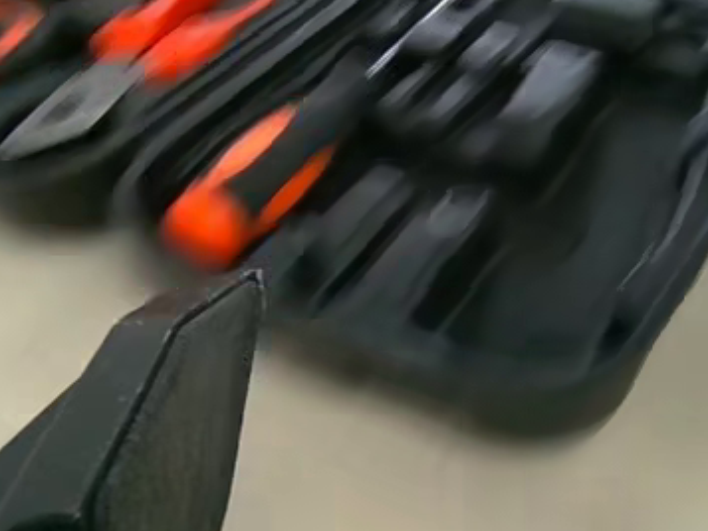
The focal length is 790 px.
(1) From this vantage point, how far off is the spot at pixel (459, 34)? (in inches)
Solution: 10.3 inches
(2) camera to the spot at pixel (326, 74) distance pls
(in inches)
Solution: 10.2 inches
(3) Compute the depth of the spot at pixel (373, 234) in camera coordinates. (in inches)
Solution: 8.4 inches
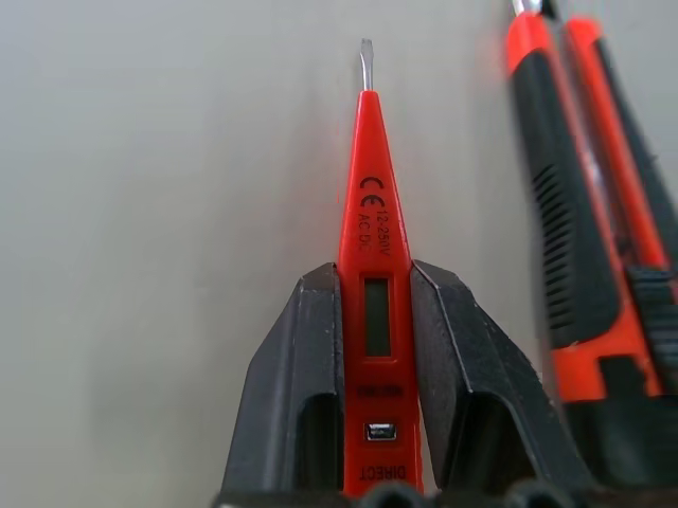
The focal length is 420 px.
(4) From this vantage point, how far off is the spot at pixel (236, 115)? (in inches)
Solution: 4.4 inches
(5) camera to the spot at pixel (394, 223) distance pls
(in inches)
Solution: 3.7 inches
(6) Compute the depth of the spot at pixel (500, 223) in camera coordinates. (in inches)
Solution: 4.4 inches
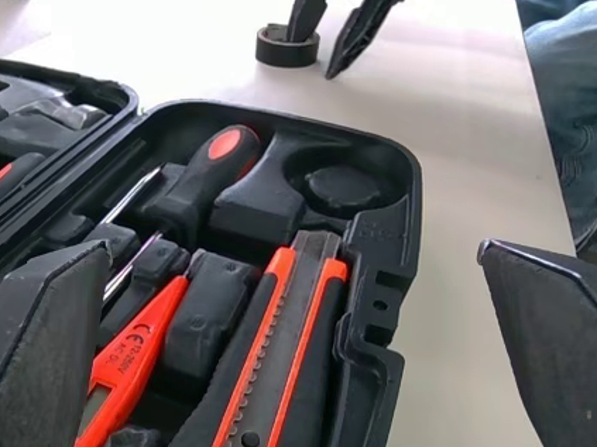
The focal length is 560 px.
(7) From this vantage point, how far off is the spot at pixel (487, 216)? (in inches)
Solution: 11.9 inches
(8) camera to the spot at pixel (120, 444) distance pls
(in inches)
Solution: 5.8 inches
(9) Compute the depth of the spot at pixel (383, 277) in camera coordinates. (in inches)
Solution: 8.0 inches
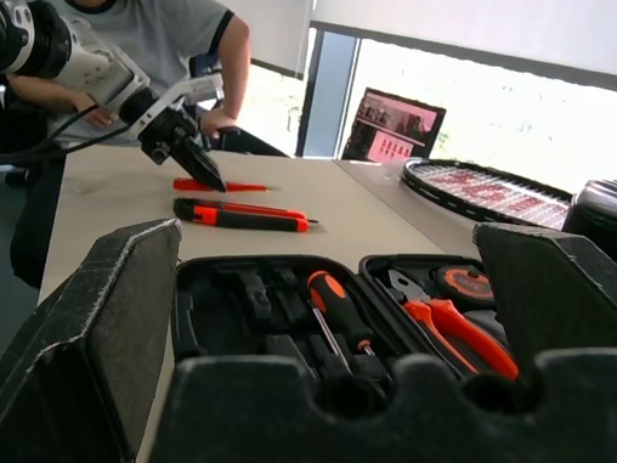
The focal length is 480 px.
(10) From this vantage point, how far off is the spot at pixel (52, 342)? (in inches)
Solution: 2.2 inches
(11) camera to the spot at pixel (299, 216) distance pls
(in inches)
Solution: 19.2 inches
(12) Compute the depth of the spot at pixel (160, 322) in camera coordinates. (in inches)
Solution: 3.5 inches
